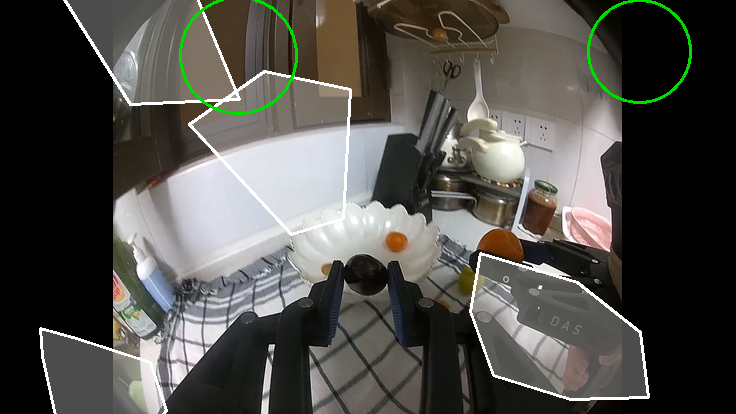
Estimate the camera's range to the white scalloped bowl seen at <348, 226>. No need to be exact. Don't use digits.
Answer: eighteen inches
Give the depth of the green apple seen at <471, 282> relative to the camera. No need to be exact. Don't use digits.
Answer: eleven inches
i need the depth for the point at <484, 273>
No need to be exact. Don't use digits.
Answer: five inches
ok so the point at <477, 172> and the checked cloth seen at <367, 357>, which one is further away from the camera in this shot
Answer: the point at <477, 172>
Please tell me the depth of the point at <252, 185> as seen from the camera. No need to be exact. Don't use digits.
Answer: fourteen inches
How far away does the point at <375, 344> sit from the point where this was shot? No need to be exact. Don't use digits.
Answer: nine inches
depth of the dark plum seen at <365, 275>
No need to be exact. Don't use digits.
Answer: four inches
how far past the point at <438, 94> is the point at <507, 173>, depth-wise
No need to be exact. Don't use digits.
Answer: four inches
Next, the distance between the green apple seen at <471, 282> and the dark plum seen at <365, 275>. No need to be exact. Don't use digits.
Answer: ten inches
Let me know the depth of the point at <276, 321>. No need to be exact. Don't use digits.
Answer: three inches
